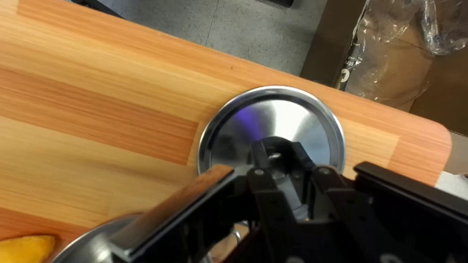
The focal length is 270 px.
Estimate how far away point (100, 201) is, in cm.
18.0
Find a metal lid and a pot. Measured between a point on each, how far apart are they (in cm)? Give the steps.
Metal lid: pixel (272, 117), depth: about 17.3 cm
Pot: pixel (91, 243), depth: about 16.9 cm
Offset in the image plane: about 14.0 cm
Depth offset = 17.3 - 16.9 = 0.4 cm
Straight-line distance = sqrt(offset in the image plane^2 + depth offset^2) = sqrt(14.0^2 + 0.4^2) = 14.0 cm
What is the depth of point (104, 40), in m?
0.16
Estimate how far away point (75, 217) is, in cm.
18.1
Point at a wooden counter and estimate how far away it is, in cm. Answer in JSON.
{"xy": [83, 91], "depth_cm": 16.5}
